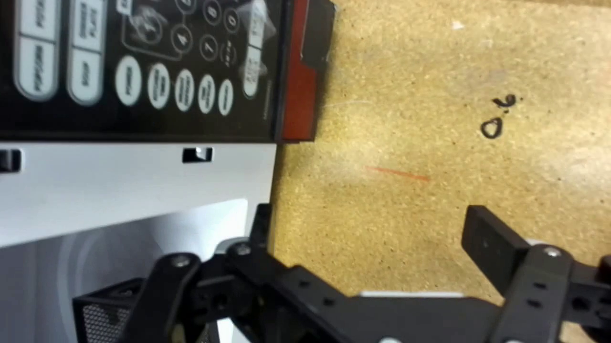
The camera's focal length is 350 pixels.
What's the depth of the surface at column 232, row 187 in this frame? 24.1 cm
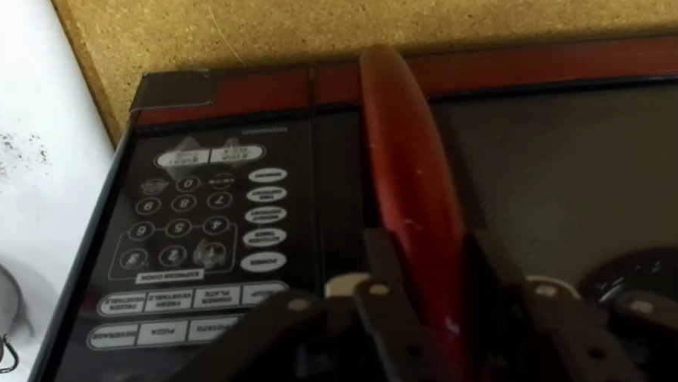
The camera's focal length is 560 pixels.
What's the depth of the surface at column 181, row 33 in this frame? 33.7 cm
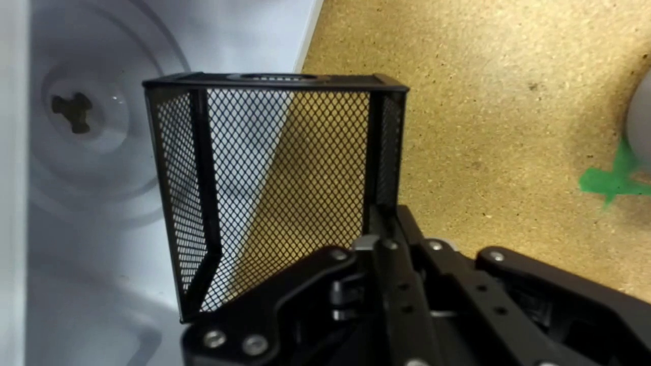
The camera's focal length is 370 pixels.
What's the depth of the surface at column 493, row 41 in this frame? 27.3 cm
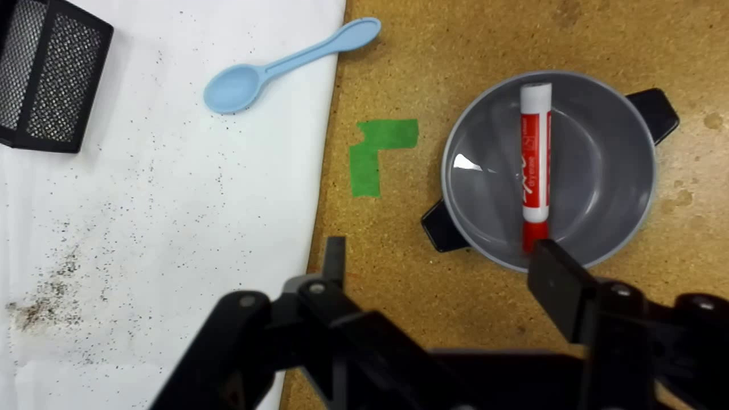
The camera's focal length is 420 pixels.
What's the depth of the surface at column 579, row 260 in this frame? 25.8 cm
